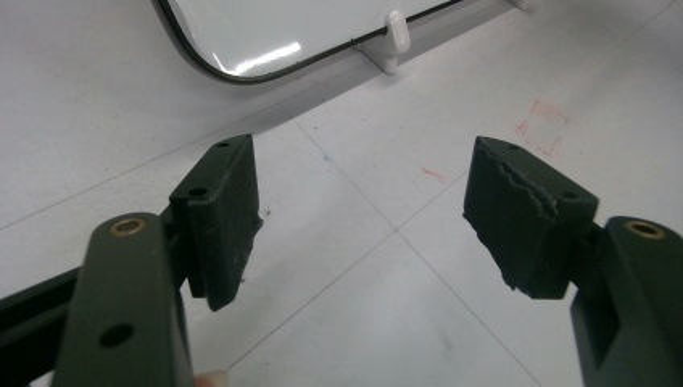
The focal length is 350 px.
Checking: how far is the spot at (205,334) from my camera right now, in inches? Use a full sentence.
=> The distance from the camera to the spot at (205,334) is 5.0in.
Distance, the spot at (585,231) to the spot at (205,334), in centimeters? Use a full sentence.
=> In the real scene, the spot at (585,231) and the spot at (205,334) are separated by 12.2cm, point to point.
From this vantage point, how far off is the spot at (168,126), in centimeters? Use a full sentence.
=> The spot at (168,126) has a depth from the camera of 16.9cm.
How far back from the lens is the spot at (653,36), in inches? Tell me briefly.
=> From the lens, the spot at (653,36) is about 12.8in away.
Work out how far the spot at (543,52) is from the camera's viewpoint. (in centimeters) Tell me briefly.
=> The spot at (543,52) appears at a camera distance of 27.3cm.
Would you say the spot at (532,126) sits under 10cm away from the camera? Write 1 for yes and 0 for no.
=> 0
